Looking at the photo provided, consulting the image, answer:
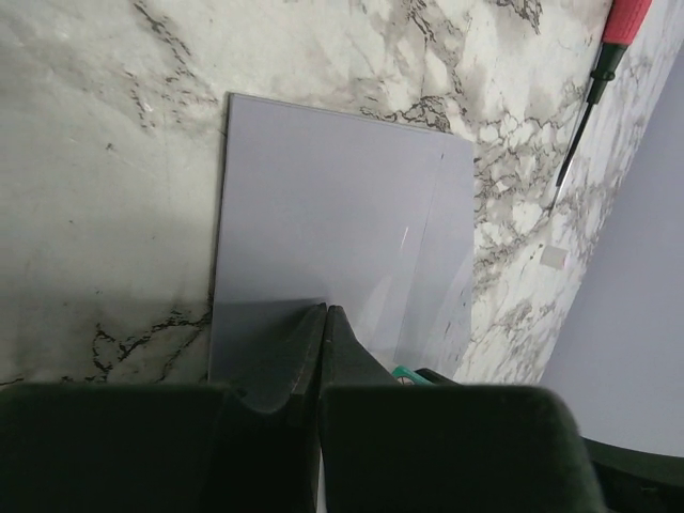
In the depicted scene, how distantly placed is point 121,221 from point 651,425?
2.688ft

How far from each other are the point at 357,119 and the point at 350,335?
2.71 inches

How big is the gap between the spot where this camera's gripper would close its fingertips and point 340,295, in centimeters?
1.2

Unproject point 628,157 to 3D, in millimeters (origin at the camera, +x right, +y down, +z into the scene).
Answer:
(419, -154, 613)

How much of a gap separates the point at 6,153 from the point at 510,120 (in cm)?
22.4

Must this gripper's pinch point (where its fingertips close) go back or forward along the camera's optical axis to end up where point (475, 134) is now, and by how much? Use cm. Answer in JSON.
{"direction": "forward", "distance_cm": 5.3}

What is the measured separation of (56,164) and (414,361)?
0.190 metres

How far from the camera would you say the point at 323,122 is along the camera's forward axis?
0.123m

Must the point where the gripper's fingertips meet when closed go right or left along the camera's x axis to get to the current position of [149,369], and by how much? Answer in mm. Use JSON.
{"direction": "left", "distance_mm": 44}

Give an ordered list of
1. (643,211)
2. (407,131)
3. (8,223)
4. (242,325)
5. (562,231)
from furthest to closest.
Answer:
(643,211), (562,231), (407,131), (242,325), (8,223)

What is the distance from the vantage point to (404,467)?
29 millimetres

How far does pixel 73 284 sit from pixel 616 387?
0.801m

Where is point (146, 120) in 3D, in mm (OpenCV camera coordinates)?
(-41, -29, 85)

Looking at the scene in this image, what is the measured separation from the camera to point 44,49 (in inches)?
2.73

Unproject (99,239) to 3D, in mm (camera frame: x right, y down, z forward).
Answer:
(-51, -5, 87)

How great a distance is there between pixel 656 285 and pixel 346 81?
722 millimetres

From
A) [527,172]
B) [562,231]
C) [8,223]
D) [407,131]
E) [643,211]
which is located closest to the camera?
[8,223]

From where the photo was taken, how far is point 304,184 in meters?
0.126

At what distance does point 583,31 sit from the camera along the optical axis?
27.0 centimetres

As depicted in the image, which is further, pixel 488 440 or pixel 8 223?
pixel 8 223

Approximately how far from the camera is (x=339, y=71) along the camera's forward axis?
12.1cm

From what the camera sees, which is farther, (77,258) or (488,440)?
(77,258)

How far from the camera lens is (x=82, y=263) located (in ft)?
0.281

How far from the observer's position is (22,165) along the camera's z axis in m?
0.072

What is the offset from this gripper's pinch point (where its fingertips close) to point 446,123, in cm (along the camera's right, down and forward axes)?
(4.9, -7.7, 2.8)

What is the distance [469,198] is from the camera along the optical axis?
8.44 inches
